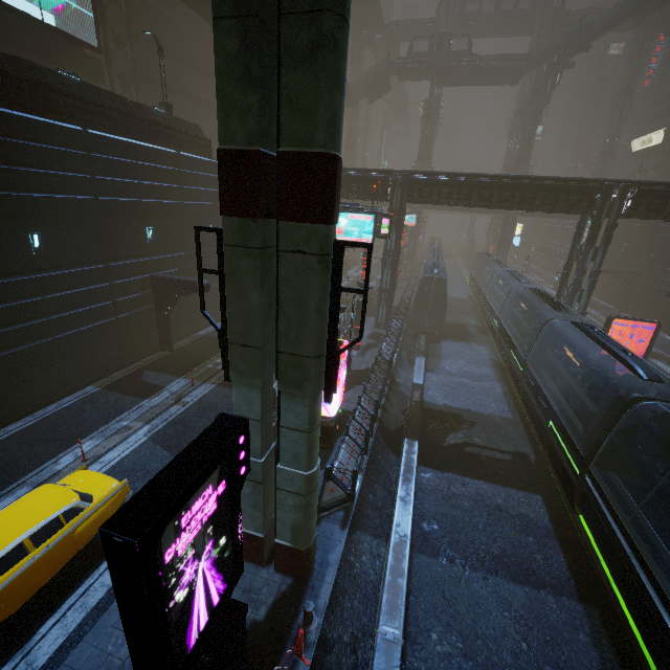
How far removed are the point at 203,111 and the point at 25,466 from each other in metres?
38.6

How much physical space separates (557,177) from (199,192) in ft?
75.3

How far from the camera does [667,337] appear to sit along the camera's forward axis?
105 ft

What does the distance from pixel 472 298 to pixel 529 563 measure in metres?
39.6

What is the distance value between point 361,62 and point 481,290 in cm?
5668

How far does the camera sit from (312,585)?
8906 mm

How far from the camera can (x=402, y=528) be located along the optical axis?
36.5ft

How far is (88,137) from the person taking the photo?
15203mm

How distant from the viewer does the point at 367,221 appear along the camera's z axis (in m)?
14.3

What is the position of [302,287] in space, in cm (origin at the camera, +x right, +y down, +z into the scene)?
(-61, -88, 622)

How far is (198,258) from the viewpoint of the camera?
7020 mm

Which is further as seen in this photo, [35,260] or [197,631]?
[35,260]

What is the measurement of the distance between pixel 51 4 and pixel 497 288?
39110mm

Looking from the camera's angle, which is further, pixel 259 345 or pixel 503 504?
pixel 503 504

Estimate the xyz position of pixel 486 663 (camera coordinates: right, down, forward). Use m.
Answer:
(3.83, 8.32, 8.49)

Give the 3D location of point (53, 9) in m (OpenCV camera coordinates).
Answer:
(-18.38, -21.26, 21.91)

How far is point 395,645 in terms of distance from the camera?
810 centimetres

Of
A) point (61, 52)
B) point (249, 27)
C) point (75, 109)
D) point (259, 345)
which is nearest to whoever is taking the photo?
point (249, 27)

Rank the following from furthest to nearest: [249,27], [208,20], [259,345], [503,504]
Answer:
[208,20] → [503,504] → [259,345] → [249,27]

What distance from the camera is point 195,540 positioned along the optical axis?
15.4 ft

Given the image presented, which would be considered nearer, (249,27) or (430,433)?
(249,27)

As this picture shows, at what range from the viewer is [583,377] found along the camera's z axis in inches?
521

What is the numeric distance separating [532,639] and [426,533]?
145 inches
